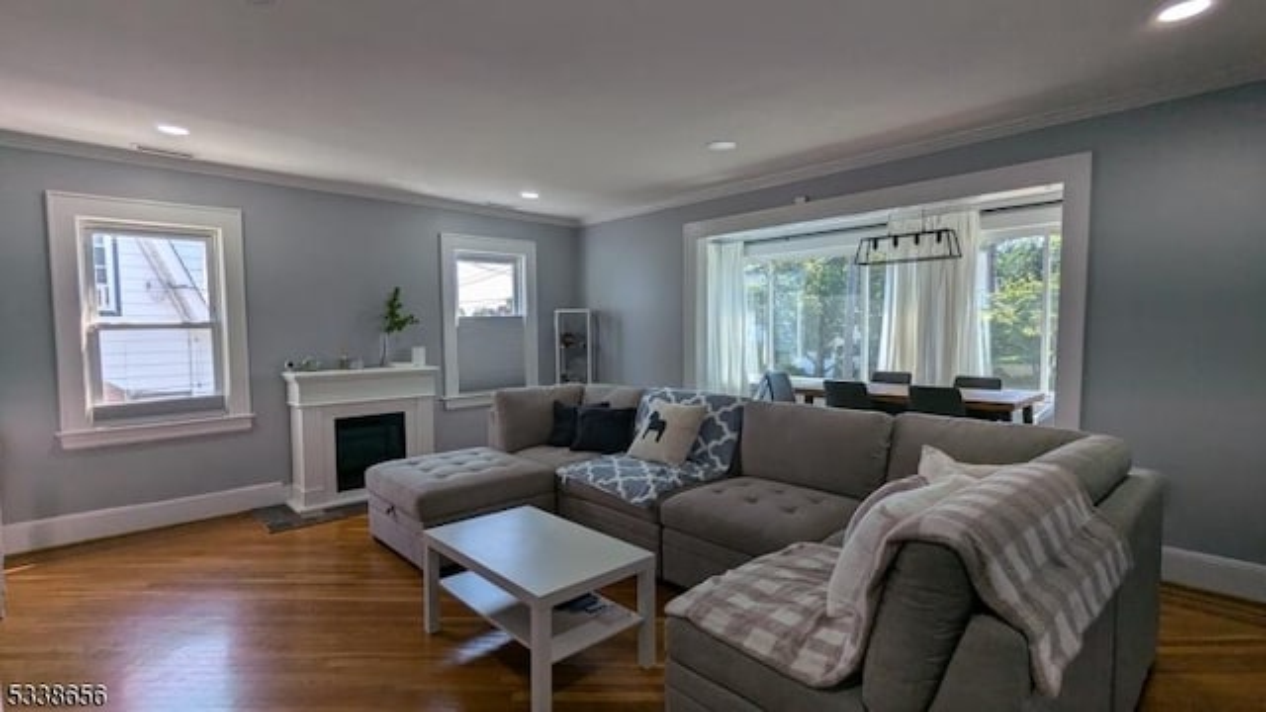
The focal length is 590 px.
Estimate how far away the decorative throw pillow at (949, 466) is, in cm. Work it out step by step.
Edges: (921, 446), (1001, 468)
Actual span ≈ 28.6 cm
Span in pixels = √((1001 − 921)² + (468 − 446)²) = 83 px
Depth = focal length × actual span ÷ span in pixels = 590 × 28.6 ÷ 83 = 203.3 cm
